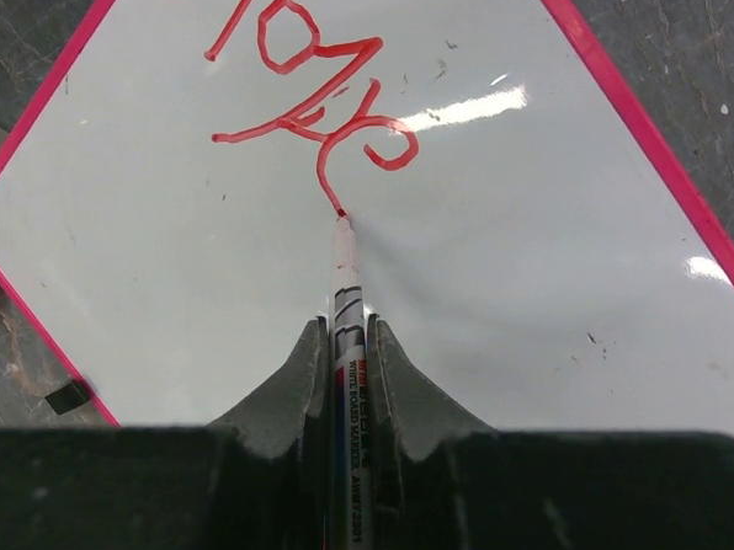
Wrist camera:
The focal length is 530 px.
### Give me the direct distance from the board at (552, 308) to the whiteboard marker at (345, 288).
6.9cm

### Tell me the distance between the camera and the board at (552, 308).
17.3cm

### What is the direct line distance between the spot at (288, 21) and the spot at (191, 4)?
3.8cm

